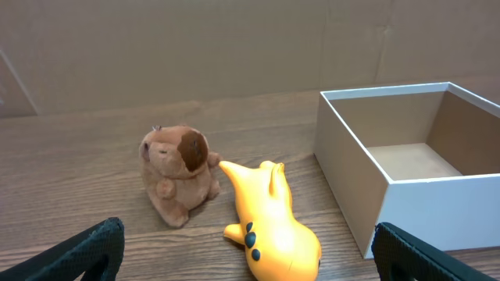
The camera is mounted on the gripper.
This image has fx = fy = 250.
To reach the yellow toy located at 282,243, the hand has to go right.
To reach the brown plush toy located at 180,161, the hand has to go left.
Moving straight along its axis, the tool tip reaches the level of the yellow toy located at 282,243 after 7.4 centimeters.
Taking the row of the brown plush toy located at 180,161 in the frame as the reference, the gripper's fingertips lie below it.
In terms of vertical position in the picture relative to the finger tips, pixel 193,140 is further up.
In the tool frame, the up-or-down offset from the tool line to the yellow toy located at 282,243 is 8.8 centimeters down.
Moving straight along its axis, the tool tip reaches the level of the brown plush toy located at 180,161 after 15.2 centimeters.
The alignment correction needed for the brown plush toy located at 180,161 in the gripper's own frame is 7.1 centimeters left and 5.9 centimeters down.
